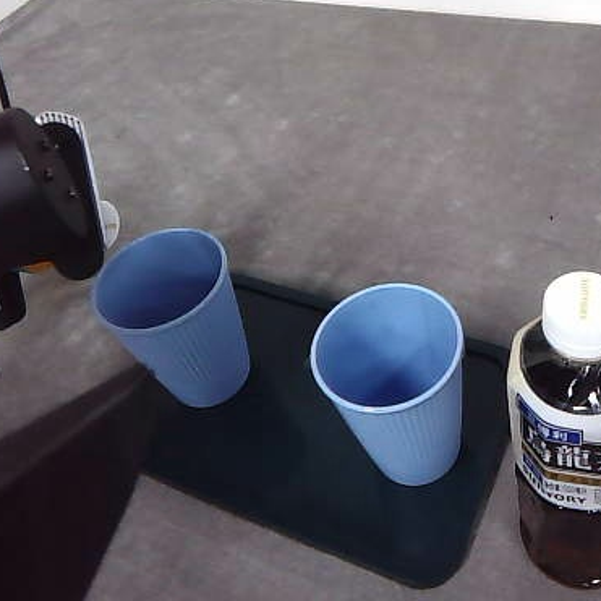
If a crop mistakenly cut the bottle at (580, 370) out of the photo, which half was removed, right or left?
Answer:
Right.
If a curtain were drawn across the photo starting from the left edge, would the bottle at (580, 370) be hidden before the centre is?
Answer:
No.
